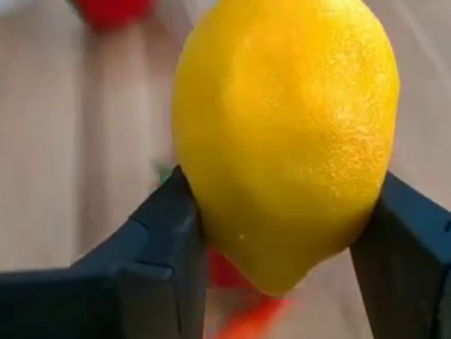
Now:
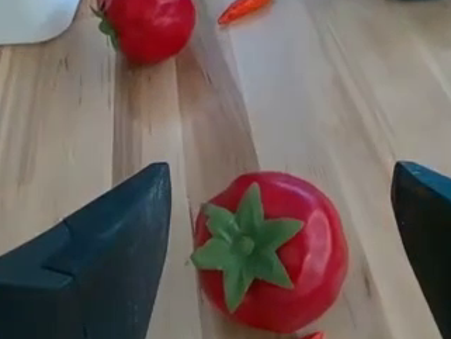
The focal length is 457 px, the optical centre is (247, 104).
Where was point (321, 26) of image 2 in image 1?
out of view
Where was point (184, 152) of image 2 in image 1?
[151, 117]
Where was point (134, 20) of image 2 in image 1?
out of view
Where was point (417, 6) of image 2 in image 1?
out of view
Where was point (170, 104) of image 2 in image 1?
[137, 70]
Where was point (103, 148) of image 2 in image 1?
[68, 119]
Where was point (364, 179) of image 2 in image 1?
hidden
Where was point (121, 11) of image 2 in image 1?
out of view
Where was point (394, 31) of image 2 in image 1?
out of view
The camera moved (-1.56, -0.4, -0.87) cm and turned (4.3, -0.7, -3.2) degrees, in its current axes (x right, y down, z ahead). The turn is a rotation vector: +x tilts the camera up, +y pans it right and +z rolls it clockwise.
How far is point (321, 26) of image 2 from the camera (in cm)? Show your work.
Same point in image 1: out of view, so can't triangulate
Depth ≈ 35.5 cm
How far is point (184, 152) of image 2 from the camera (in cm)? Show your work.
Same point in image 1: (151, 117)
Lens distortion: small
With the camera's turn undone = (151, 117) rotated by (-4.3, 0.7, 3.2) degrees = (155, 146)
Disparity in x = 155 - 184 = -29 px
Pixels from centre = 155 - 247 = -92 px
Depth = (focal length · move right - pixels from centre · move ahead) / disparity = (457 · (-1.56) - (-92) · (-0.87)) / (-29) = (-712.92 - 80.04) / (-29) = -792.96 / (-29) = 27.3 cm
